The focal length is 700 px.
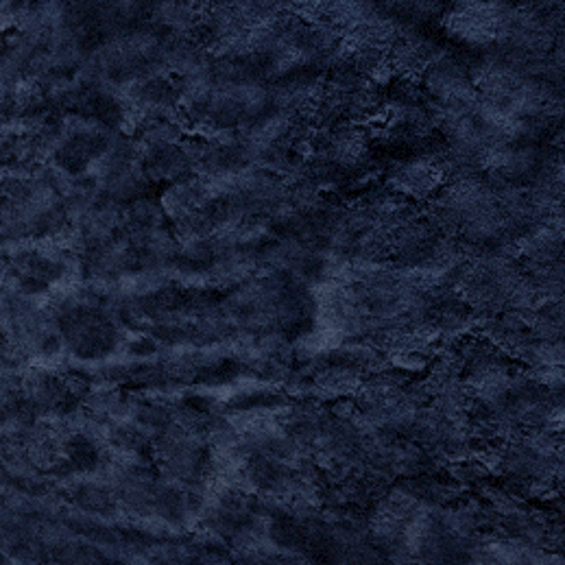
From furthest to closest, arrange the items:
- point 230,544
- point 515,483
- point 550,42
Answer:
point 230,544 > point 515,483 > point 550,42

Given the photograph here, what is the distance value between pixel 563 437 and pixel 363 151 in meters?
0.71

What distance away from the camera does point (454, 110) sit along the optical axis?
4.89 feet

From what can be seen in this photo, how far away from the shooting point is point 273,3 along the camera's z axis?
158cm

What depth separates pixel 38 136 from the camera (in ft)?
6.63

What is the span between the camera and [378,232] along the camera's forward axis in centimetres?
164

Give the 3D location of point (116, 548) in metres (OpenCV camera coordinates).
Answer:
(-0.58, 0.92, 2.41)

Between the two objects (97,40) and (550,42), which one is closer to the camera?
(550,42)

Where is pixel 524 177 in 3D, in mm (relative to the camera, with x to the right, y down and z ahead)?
(445, -208, 1477)

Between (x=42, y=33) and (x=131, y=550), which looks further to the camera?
(x=131, y=550)

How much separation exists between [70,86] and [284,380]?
101 centimetres

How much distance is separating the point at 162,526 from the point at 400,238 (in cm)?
126

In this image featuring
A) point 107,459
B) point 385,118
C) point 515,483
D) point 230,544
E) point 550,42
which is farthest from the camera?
point 107,459

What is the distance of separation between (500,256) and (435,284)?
145 mm

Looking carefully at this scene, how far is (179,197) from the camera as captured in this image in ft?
6.06

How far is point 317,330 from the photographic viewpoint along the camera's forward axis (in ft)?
5.84

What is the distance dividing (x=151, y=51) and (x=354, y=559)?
4.66ft

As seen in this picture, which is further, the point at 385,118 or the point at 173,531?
the point at 173,531

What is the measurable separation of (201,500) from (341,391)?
644 millimetres

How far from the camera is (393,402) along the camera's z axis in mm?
1750

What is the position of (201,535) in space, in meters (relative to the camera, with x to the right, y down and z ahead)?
(-0.26, 0.77, 2.19)

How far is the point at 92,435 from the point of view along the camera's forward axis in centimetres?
230

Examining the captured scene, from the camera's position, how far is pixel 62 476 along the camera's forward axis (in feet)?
8.02
